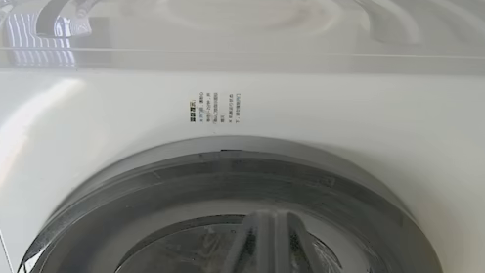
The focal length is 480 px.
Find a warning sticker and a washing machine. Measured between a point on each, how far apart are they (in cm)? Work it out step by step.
Warning sticker: pixel (213, 107), depth ~ 41.5 cm
Washing machine: pixel (83, 114), depth ~ 41.4 cm
Gap across the image ~ 11.2 cm
Depth gap = 41.5 - 41.4 = 0.1 cm
Straight-line distance = sqrt(gap across the image**2 + depth gap**2) = sqrt(11.2**2 + 0.1**2) = 11.2 cm
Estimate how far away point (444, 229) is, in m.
0.497
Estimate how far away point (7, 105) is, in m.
0.408
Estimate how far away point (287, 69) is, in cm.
40.7
